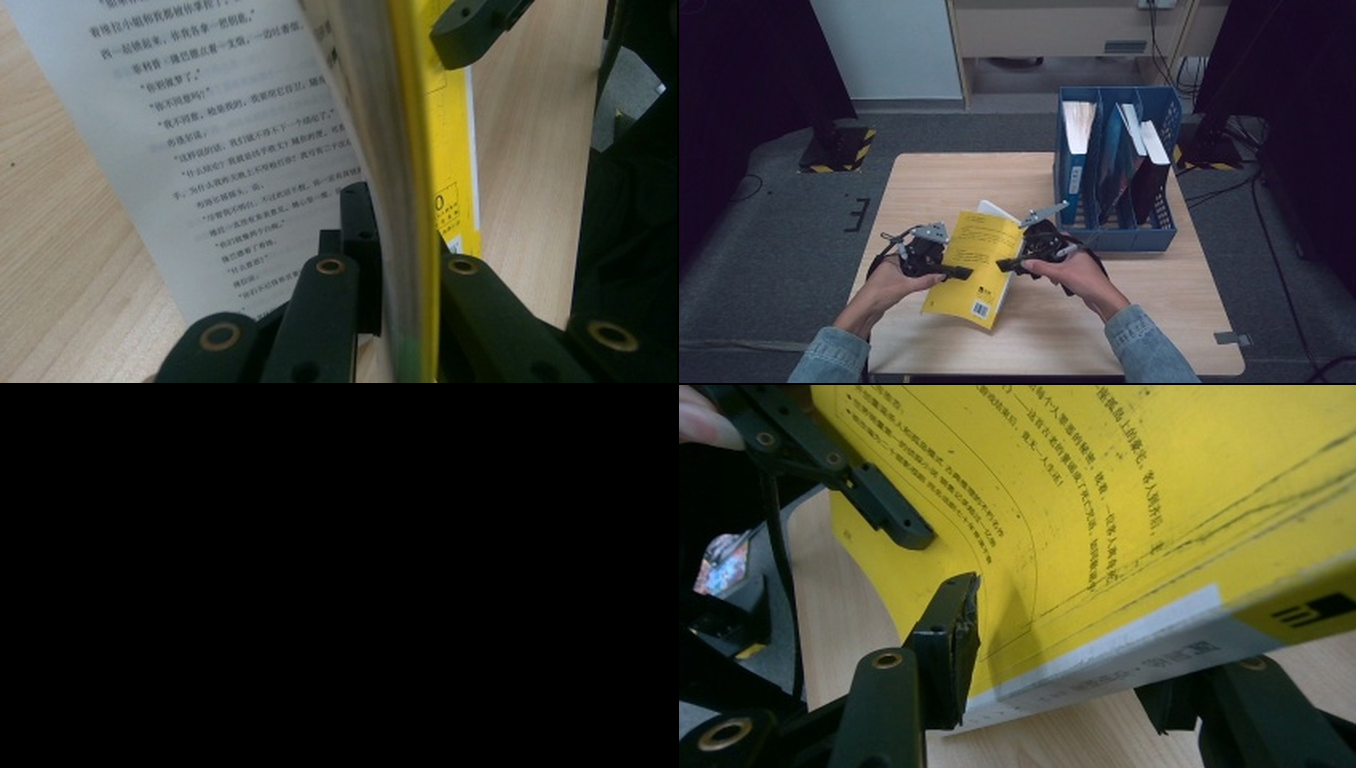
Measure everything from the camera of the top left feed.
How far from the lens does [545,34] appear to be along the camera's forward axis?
0.36m

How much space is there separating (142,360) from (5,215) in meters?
0.10

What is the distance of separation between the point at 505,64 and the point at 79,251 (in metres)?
0.36

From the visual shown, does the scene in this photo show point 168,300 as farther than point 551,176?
No

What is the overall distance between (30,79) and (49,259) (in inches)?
4.60

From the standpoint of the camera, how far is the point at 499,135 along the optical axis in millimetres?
281

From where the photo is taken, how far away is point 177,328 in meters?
0.17

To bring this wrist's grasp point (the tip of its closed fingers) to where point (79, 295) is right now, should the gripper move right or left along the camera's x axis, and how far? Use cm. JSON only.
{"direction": "left", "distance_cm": 13.8}

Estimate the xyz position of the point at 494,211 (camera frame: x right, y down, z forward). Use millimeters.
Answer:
(112, 14, 249)

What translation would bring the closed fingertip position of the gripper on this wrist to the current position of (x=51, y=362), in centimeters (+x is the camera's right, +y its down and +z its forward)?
(-14.0, 7.0, 4.3)

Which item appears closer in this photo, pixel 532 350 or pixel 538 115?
pixel 532 350

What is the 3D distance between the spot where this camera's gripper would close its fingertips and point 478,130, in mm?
203

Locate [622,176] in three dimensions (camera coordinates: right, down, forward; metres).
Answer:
(0.269, -0.015, 0.327)

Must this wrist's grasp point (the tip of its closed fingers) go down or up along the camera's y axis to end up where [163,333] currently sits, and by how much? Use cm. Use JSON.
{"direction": "down", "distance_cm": 6.3}

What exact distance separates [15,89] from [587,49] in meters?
0.49

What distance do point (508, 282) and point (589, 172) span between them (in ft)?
0.59

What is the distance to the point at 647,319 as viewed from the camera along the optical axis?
272 mm

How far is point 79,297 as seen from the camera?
0.17 m

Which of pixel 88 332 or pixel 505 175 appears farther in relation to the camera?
pixel 505 175

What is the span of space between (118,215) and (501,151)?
0.884 feet

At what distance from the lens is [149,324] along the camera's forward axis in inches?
6.74

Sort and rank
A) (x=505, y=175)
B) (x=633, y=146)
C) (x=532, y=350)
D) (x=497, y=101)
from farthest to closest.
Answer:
(x=633, y=146) > (x=497, y=101) > (x=505, y=175) > (x=532, y=350)

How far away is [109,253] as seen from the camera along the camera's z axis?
0.590 feet

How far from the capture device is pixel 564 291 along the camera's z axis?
9.24 inches

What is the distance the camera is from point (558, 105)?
315mm

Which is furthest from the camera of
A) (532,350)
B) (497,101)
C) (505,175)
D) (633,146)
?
(633,146)

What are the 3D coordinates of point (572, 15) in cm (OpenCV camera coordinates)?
(26.2, -19.9, 38.6)
